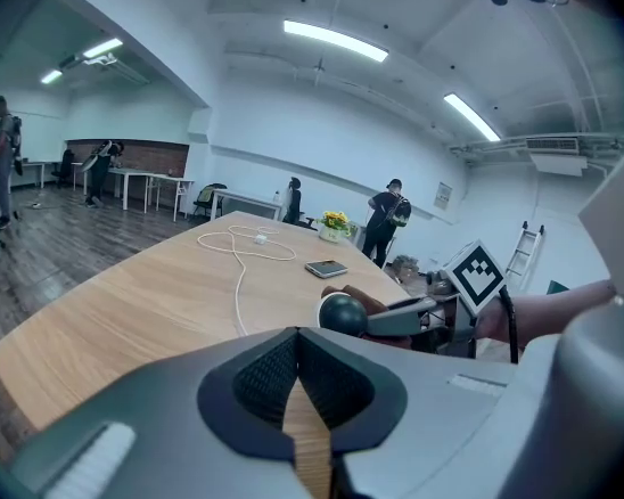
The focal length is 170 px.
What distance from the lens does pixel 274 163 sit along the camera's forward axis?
2881 millimetres

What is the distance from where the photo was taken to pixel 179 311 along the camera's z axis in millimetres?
211

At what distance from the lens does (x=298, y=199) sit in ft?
8.486

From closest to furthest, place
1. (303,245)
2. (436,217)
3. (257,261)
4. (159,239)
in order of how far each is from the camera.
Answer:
(257,261) → (303,245) → (159,239) → (436,217)

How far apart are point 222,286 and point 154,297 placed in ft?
0.417

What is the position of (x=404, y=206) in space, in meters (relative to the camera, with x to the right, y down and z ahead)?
(1.347, -0.608, 2.322)

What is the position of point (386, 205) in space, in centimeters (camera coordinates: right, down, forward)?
(112.6, -65.2, 246.7)

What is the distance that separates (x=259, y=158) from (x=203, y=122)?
1.203 metres

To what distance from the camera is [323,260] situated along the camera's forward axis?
654 mm

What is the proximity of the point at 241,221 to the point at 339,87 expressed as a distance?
3283 mm

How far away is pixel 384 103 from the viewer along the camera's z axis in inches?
97.70

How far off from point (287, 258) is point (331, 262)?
16.4cm

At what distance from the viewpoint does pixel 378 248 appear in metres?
2.754

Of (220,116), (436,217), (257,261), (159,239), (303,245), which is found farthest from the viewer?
(436,217)

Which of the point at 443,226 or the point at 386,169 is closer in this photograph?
the point at 386,169

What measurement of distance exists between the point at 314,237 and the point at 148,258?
80.1 centimetres

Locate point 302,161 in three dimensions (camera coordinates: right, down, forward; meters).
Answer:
(-0.155, -1.574, 2.859)

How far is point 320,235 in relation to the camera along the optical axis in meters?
1.011

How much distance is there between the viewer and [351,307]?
0.187 m

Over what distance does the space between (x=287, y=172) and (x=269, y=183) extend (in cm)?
39.6

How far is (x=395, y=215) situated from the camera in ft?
7.747

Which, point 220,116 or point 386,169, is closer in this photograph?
point 220,116

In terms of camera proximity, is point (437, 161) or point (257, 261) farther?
point (437, 161)
